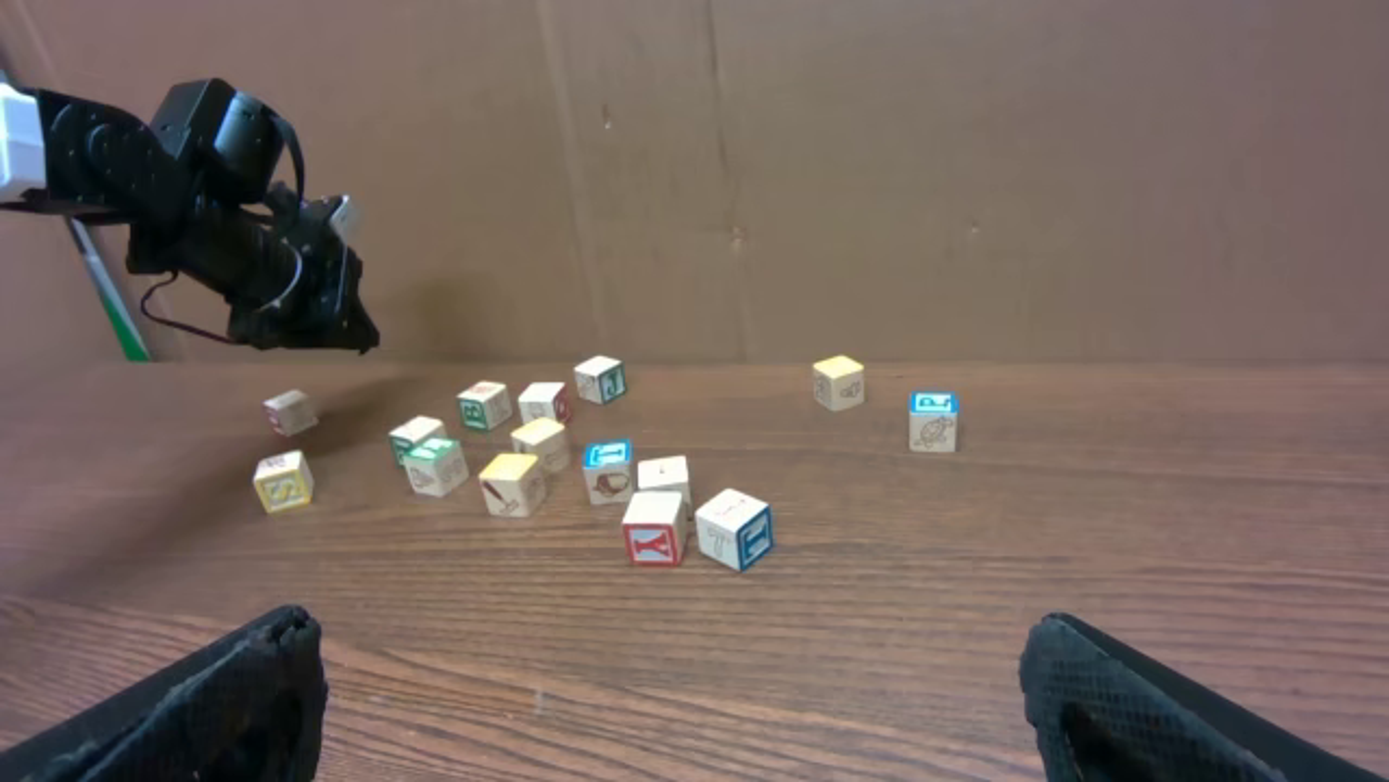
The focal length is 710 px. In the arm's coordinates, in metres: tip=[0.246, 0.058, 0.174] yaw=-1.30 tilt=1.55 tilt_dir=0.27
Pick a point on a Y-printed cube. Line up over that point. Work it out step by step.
Y-printed cube: pixel (734, 513)
Spot straight below the gripper: below the image
Gap right in the image ≈ 0.005 m
Gap up in the image ≈ 0.249 m
Image right, in the arm's axes = (cos(yaw), sin(yaw)) = (cos(-1.30), sin(-1.30)) = (0.267, -0.964)
Image up, in the arm's axes = (-sin(yaw), cos(yaw)) = (0.964, 0.267)
Move = gap right × image right + gap up × image up = 0.005 × (0.267, -0.964) + 0.249 × (0.964, 0.267) = (0.241, 0.062) m
Target = tip + move = (0.246, 0.058) + (0.241, 0.062) = (0.487, 0.120) m
Length of the move = √(0.241² + 0.062²) = 0.249 m
Lined up to begin with (within 0.02 m)? 0.249 ≥ 0.02, so no
